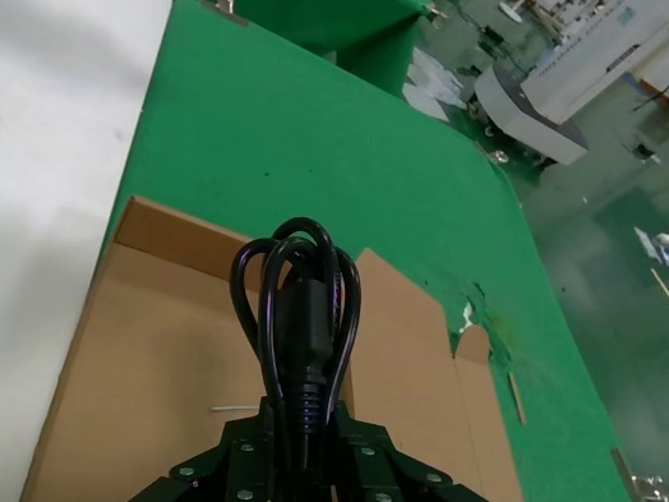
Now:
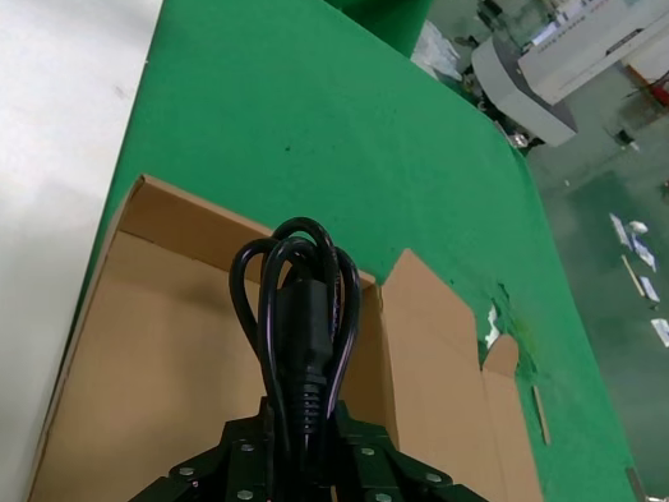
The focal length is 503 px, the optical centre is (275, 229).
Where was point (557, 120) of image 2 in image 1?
[565, 139]
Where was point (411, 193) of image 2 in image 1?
[386, 207]
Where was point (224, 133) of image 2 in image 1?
[208, 164]
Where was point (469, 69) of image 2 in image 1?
[473, 97]
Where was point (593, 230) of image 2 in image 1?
[617, 245]
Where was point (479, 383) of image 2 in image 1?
[451, 371]
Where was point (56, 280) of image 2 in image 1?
[69, 282]
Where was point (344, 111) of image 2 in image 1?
[320, 141]
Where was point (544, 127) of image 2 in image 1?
[553, 146]
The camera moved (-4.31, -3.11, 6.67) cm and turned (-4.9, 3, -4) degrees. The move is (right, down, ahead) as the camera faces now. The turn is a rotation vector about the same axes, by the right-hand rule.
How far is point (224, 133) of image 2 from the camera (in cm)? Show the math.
Same point in image 1: (208, 164)
Lens distortion: small
Corrected for the turn = (208, 164) rotated by (4.9, -3, 4) degrees = (186, 113)
Disparity in x = 186 - 224 = -38 px
Pixels from centre = 186 - 275 = -89 px
Depth = (focal length · move right - pixels from centre · move ahead) / disparity = (503 · (-4.31) - (-89) · 6.67) / (-38) = (-2167.93 - (-593.63)) / (-38) = -1574.3 / (-38) = 41.4 cm
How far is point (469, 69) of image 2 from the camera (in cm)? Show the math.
Same point in image 1: (473, 97)
Lens distortion: small
Corrected for the turn = (473, 97) rotated by (4.9, -3, 4) degrees = (458, 66)
Disparity in x = 458 - 469 = -11 px
Pixels from centre = 458 - 275 = 183 px
Depth = (focal length · move right - pixels from centre · move ahead) / disparity = (503 · (-4.31) - 183 · 6.67) / (-11) = (-2167.93 - 1220.61) / (-11) = -3388.54 / (-11) = 308.0 cm
